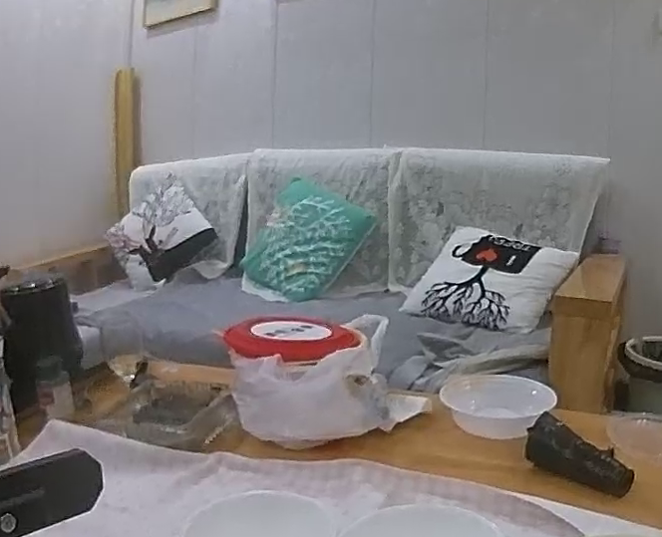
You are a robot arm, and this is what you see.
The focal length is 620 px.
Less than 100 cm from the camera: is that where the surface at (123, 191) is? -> No.
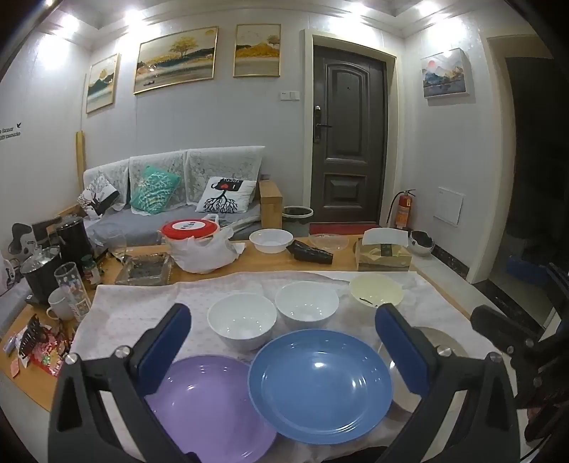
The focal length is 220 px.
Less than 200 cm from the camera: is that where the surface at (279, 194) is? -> Yes.
